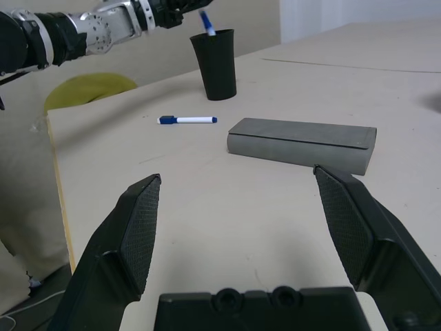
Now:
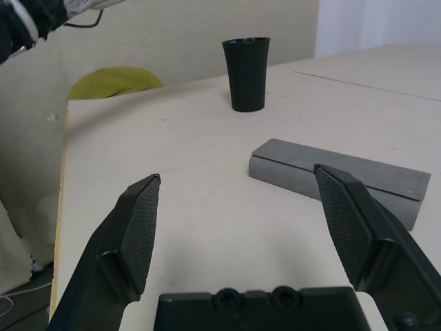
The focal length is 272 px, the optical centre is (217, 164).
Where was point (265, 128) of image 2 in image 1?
[239, 112]
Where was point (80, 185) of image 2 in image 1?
[77, 181]
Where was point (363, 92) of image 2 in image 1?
[324, 70]
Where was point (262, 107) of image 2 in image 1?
[235, 94]
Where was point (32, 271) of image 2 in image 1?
[30, 287]
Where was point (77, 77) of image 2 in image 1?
[51, 88]
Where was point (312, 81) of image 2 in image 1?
[278, 66]
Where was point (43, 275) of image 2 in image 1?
[42, 290]
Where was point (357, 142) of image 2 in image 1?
[321, 113]
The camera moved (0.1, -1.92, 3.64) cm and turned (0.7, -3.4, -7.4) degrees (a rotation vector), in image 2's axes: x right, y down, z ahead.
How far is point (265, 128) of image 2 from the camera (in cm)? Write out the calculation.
In image 1: (239, 112)
Lens distortion: small
Without the rotation = (239, 112) rotated by (-0.7, 3.4, 7.4) degrees = (262, 119)
Parallax in y = 119 - 128 = -9 px, too small to triangulate
Estimated depth ~ 40.9 cm
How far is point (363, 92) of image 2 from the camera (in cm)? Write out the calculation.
In image 1: (324, 70)
Lens distortion: small
Without the rotation = (324, 70) rotated by (-0.7, 3.4, 7.4) degrees = (354, 87)
Parallax in x = 354 - 363 = -9 px, too small to triangulate
Estimated depth ~ 51.2 cm
